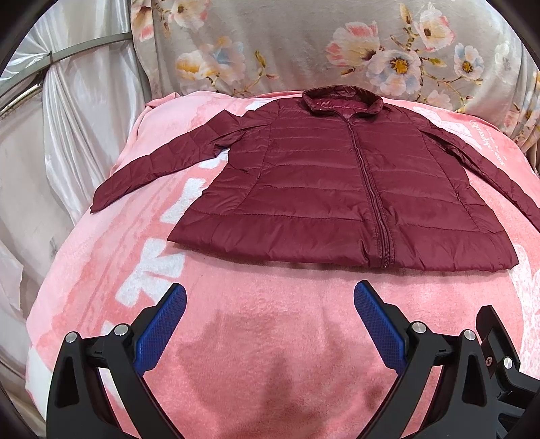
**Question:** Which lies at a shorter distance from the camera: the pink blanket at (270, 371) or the grey floral cloth at (304, 47)? Answer in JSON.
**Answer:** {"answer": "pink blanket"}

**Question:** Need depth of the maroon quilted jacket at (321, 176) from the camera. Report lengths in m. Answer in JSON.
**Answer:** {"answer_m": 0.31}

**Question:** From the camera's point of view, which is nearer: point (319, 385) or point (209, 168)? Answer in JSON.
**Answer:** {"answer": "point (319, 385)"}

**Question:** does the camera sit more than 0.1 metres from point (271, 281)
Answer in JSON.
**Answer:** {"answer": true}

